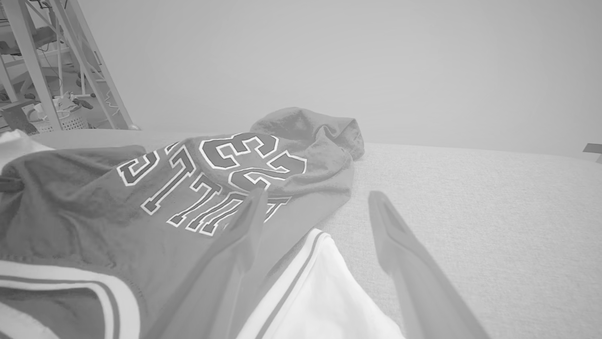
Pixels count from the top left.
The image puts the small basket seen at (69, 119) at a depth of 128.6 centimeters.
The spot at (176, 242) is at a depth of 21.7 centimeters.
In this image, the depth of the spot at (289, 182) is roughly 24.9 centimeters.
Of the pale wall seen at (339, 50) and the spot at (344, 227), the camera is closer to the spot at (344, 227).
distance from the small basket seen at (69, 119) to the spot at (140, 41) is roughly 102.5 centimeters
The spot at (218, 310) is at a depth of 6.3 centimeters.
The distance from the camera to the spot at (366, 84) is 52.9 centimeters.
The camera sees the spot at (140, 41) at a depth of 62.4 centimeters.
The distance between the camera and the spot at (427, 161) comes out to 32.4 centimeters.
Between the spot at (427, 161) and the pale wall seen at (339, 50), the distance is 30.3 centimeters.
